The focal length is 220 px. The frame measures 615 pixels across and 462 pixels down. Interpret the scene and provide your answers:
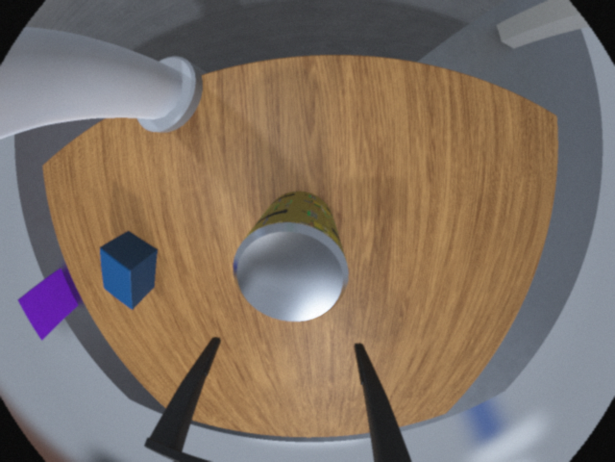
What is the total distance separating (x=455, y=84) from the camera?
0.551ft

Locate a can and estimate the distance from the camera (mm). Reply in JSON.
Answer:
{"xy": [292, 260], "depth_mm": 124}

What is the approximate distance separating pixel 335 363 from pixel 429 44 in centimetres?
92.3

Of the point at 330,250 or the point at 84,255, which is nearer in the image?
the point at 330,250

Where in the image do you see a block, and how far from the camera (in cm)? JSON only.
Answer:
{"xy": [128, 268], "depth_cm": 19.1}

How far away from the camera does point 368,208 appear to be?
22.4 cm

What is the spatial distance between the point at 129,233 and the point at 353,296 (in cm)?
32.4

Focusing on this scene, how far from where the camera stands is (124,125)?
7.45 inches

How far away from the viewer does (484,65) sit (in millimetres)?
793

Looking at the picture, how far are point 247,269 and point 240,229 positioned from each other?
0.118m

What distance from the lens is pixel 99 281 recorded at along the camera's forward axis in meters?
0.282

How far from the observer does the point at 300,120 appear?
0.195 metres

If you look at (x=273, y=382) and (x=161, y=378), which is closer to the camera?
(x=273, y=382)

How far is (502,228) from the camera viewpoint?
0.743ft

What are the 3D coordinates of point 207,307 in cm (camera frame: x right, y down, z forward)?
(-14.6, 11.1, 27.9)

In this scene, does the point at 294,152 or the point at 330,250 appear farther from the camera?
the point at 294,152

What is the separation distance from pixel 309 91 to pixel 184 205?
0.613 feet

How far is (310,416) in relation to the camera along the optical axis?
40.6cm

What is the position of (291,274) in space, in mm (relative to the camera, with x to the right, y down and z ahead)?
(-9, 26, 127)
